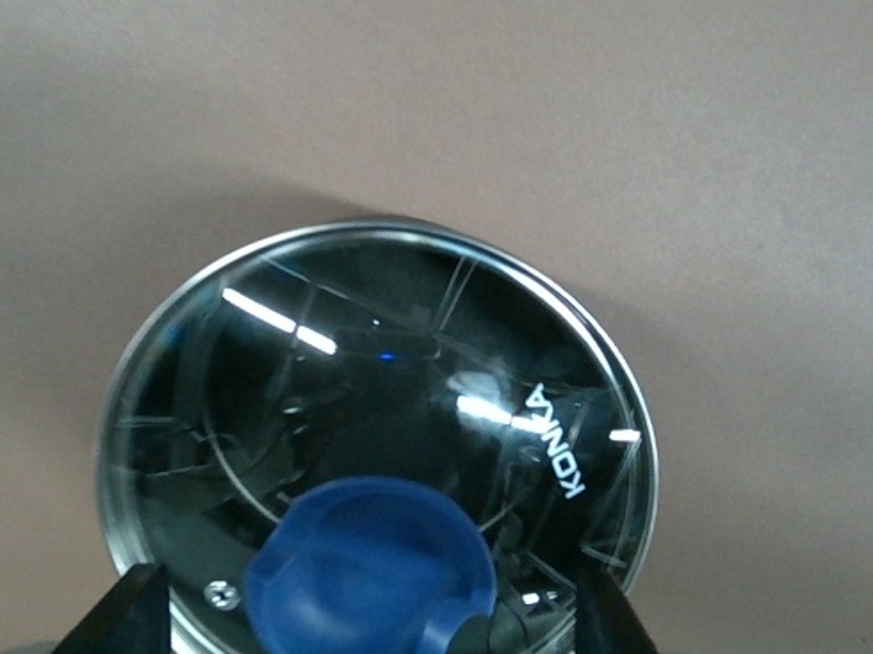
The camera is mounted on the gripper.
how far till the fingertips are even with the lid at column 385, row 348 That'd be 6.8 cm.
